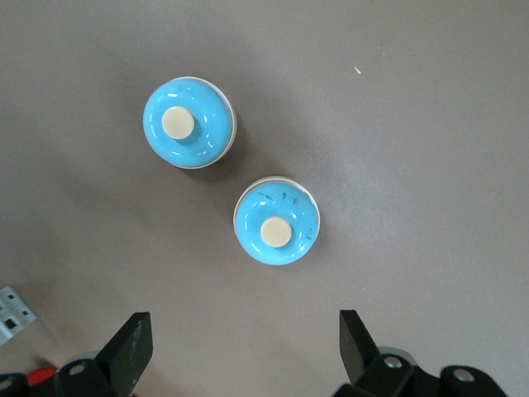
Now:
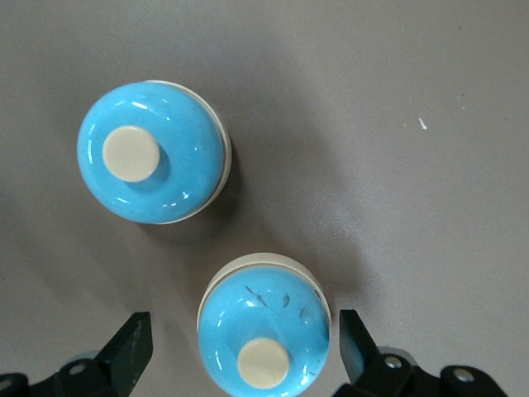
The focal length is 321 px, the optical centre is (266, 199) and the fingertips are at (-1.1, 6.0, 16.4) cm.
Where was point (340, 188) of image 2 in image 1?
[310, 124]
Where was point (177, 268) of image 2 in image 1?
[214, 197]
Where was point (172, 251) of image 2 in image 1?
[209, 187]
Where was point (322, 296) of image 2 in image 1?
[308, 192]
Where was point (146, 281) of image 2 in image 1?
[195, 208]
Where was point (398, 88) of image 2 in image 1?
[337, 50]
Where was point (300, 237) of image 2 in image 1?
[289, 162]
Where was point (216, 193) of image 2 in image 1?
[230, 142]
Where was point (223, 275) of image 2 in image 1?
[244, 193]
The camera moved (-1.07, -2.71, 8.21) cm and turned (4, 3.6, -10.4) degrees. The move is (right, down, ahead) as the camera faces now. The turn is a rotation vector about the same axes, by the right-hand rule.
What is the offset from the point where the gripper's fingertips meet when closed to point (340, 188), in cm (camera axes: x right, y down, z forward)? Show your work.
Same point in image 1: (310, 124)
Lens distortion: small
With the camera's turn undone = (310, 124) rotated by (-4, -3.6, 10.4) degrees = (300, 155)
Parallax in x = 300 - 340 = -40 px
Pixels from centre = 300 - 266 = 34 px
Depth = (focal length · move right - pixels from centre · move ahead) / parallax = (321 · (-1.07) - 34 · 8.21) / (-40) = (-343.47 - 279.14) / (-40) = -622.61 / (-40) = 15.6 cm
Right of the camera = (x - centre x) · depth / focal length = (340 - 266) · 15.6 / 321 = 3.6 cm
Down from the camera = (y - centre y) · depth / focal length = (188 - 199) · 15.6 / 321 = -0.5 cm
Offset = (right, down, depth) - fingertips = (3.6, -0.5, 15.6) - (-1.1, 6.0, 16.4) = (4.7, -6.5, -0.8) cm
Between the fingers? no
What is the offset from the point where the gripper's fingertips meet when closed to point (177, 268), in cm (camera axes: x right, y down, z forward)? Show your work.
Same point in image 1: (214, 197)
Lens distortion: small
With the camera's turn undone = (214, 197) rotated by (-4, -3.6, 10.4) degrees = (192, 208)
Parallax in y = 208 - 268 = -60 px
Pixels from centre = 208 - 199 = 9 px
Depth = (focal length · move down - pixels from centre · move ahead) / parallax = (321 · (-2.71) - 9 · 8.21) / (-60) = (-869.91 - 73.89) / (-60) = -943.8 / (-60) = 15.7 cm
Right of the camera = (x - centre x) · depth / focal length = (177 - 266) · 15.7 / 321 = -4.4 cm
Down from the camera = (y - centre y) · depth / focal length = (268 - 199) · 15.7 / 321 = 3.4 cm
Offset = (right, down, depth) - fingertips = (-4.4, 3.4, 15.7) - (-1.1, 6.0, 16.4) = (-3.3, -2.6, -0.7) cm
Between the fingers? no
